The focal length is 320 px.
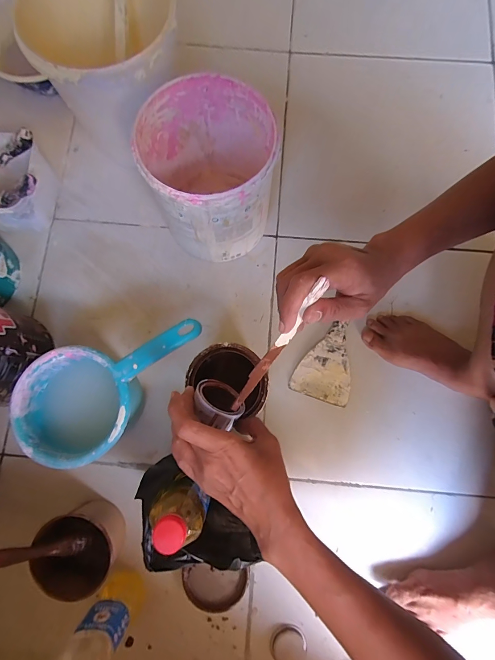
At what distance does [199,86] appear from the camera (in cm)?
42.5

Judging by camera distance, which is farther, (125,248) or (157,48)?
(125,248)

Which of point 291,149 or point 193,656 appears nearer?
point 193,656

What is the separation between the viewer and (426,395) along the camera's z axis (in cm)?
51.4

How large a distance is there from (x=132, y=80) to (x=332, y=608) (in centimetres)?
60.6

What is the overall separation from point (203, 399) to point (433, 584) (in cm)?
42.4

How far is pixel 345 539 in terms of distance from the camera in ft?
1.556

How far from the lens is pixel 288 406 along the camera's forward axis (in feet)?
1.690

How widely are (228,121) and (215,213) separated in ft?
0.581

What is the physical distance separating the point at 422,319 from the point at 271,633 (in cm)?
52.6

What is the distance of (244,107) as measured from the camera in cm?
43.9

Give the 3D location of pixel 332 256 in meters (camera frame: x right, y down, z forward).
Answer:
(0.067, -0.058, 0.254)

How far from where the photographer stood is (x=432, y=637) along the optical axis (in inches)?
10.41

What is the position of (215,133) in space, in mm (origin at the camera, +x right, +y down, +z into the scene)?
(-51, -310, 505)

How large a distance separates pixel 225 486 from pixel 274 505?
46 millimetres

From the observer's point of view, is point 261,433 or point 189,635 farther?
point 189,635

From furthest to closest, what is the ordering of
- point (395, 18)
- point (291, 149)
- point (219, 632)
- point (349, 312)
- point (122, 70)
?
1. point (395, 18)
2. point (291, 149)
3. point (219, 632)
4. point (122, 70)
5. point (349, 312)

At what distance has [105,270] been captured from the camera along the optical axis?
22.29 inches

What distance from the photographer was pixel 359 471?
500mm

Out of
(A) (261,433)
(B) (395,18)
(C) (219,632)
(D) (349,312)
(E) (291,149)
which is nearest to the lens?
(D) (349,312)

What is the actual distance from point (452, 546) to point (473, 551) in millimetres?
29

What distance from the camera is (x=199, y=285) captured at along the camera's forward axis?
0.554 meters

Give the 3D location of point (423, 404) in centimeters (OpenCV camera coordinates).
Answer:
(28.2, 12.0, 51.3)
